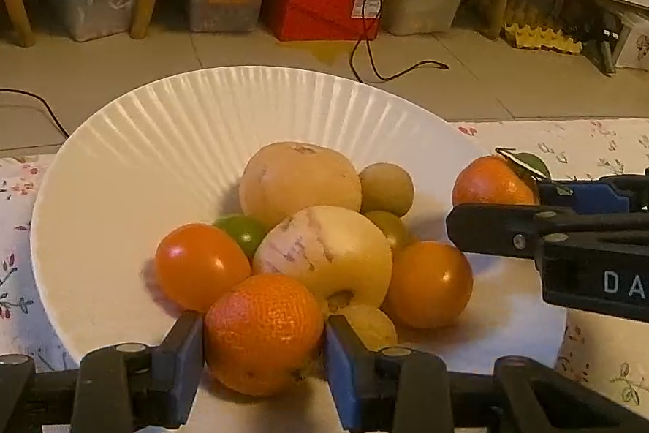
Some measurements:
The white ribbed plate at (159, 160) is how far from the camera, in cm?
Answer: 23.8 centimeters.
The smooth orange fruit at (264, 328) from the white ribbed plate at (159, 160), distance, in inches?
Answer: 4.5 inches.
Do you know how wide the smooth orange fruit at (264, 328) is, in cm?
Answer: 3.1 centimeters.
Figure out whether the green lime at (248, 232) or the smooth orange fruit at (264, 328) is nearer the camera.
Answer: The smooth orange fruit.
